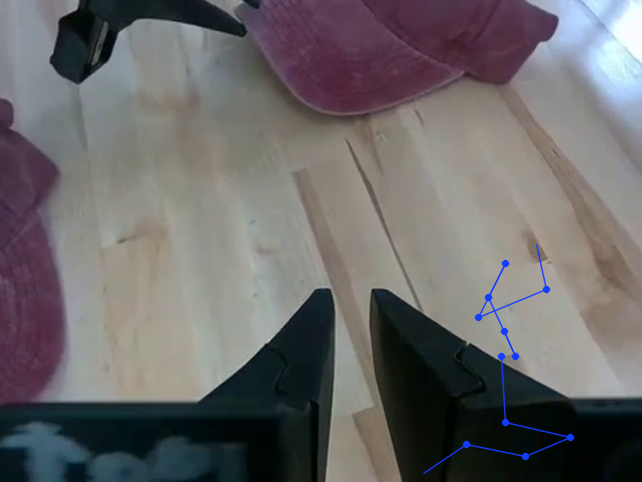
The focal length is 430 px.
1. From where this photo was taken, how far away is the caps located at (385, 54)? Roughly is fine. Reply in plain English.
The distance between the lens and the caps located at (385, 54) is 29 cm.
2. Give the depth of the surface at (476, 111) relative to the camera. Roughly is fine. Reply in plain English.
The camera is separated from the surface at (476, 111) by 31 cm.
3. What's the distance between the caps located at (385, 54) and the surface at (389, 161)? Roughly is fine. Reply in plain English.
The estimated distance from the surface at (389, 161) to the caps located at (385, 54) is 7 cm.
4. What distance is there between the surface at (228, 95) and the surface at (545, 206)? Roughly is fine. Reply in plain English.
The straight-line distance between the surface at (228, 95) and the surface at (545, 206) is 23 cm.
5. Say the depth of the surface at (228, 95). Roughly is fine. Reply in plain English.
The image puts the surface at (228, 95) at a depth of 32 cm.
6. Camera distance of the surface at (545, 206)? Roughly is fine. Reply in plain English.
The surface at (545, 206) lies at roughly 28 cm from the camera.
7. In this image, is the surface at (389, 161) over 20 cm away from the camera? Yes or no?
yes
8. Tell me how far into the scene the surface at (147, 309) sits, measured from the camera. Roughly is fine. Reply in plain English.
The surface at (147, 309) is at a depth of 26 cm.
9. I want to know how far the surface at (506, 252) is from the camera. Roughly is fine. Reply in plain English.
The camera depth at the surface at (506, 252) is 27 cm.
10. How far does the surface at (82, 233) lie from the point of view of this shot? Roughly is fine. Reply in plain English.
In camera coordinates, the surface at (82, 233) has a depth of 28 cm.
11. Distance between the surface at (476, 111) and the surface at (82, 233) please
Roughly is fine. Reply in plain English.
Taking depth into account, the surface at (476, 111) and the surface at (82, 233) are 28 cm apart.
